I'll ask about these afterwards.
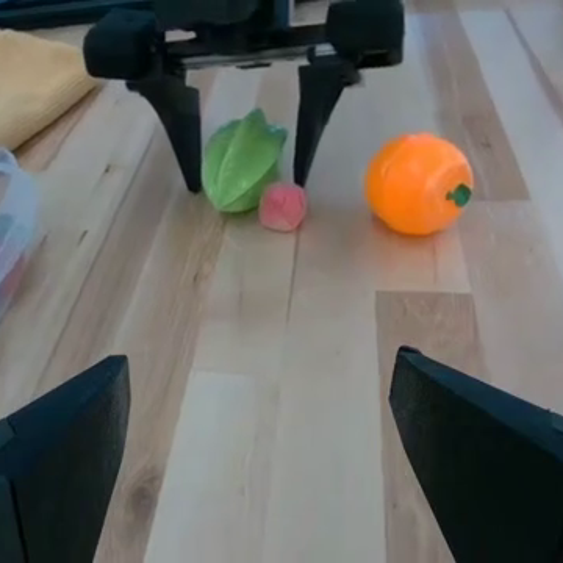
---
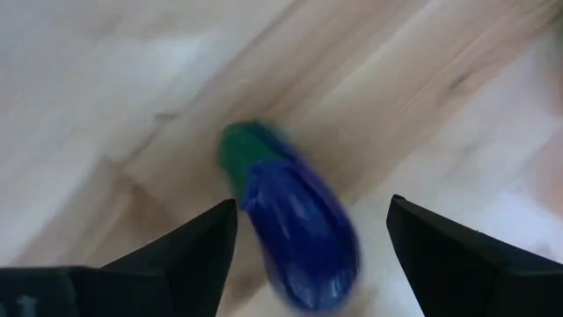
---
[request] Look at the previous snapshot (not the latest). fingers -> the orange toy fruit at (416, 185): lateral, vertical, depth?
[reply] 0.098 m to the right / 0.015 m up / 0.171 m forward
